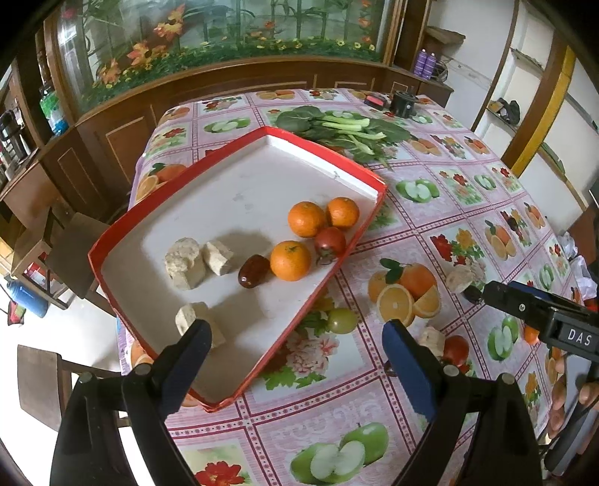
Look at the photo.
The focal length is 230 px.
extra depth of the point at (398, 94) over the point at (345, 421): 10 in.
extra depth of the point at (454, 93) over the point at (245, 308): 35 in.
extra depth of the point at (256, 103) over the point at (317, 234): 7 in.
